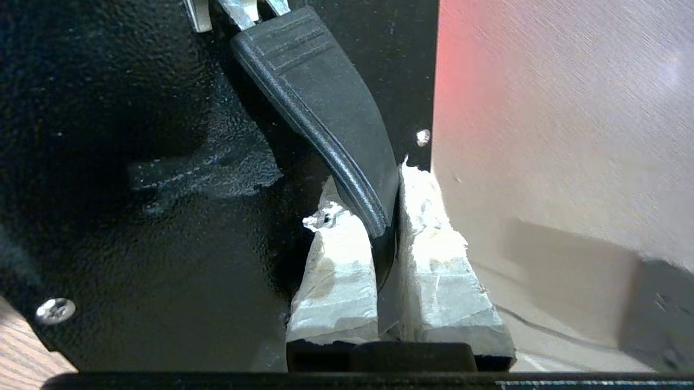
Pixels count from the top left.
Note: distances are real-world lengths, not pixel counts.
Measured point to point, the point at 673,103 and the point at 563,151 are 85 mm apart.
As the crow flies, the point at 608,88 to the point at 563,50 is 42 mm.
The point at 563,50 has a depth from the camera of 254 mm.
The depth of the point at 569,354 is 514 mm.
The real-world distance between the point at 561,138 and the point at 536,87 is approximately 51 mm.
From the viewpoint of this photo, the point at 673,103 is 229 mm away.
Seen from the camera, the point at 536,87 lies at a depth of 286 mm.
